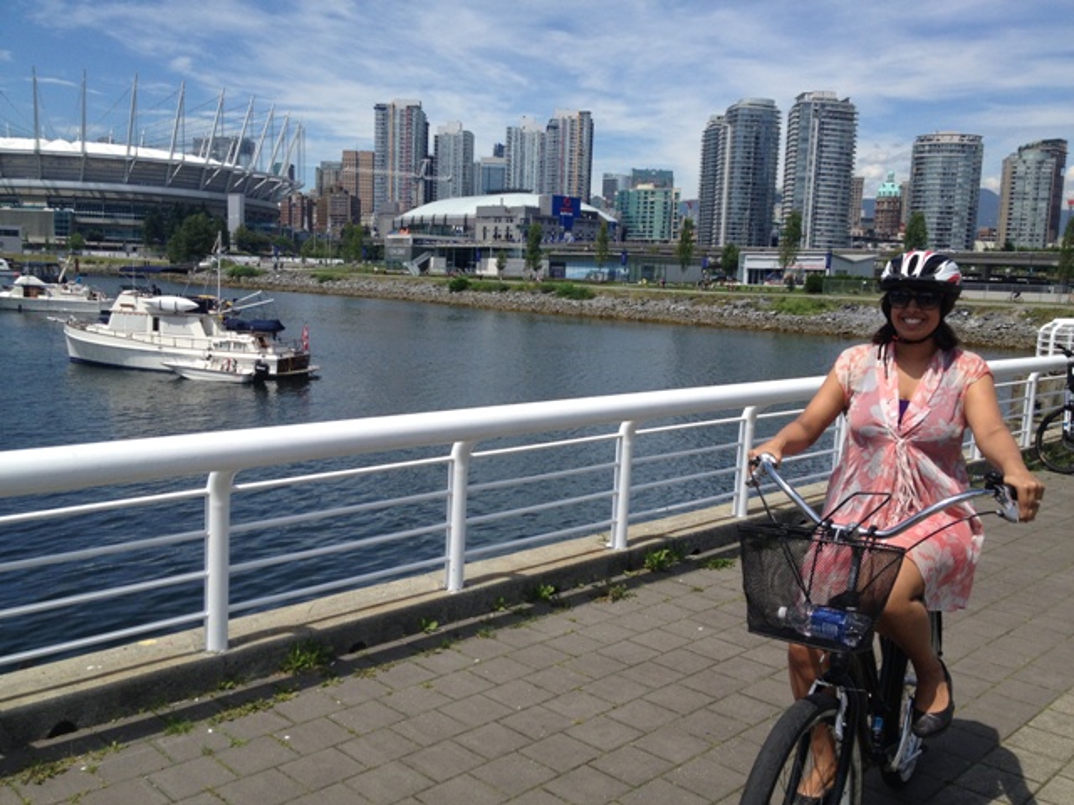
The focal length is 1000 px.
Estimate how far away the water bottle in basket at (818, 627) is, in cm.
268.6
